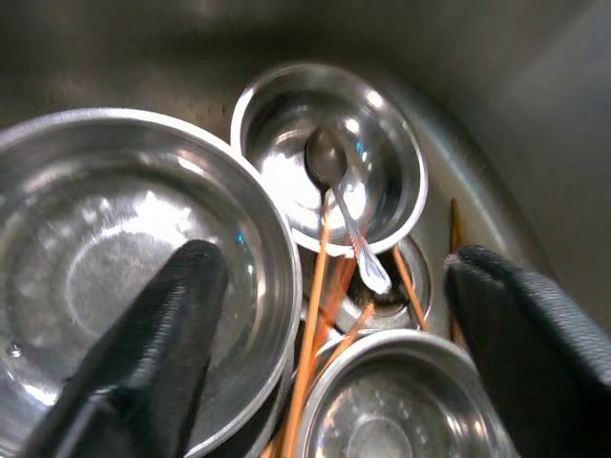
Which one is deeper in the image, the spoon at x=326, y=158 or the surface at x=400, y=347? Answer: The spoon at x=326, y=158.
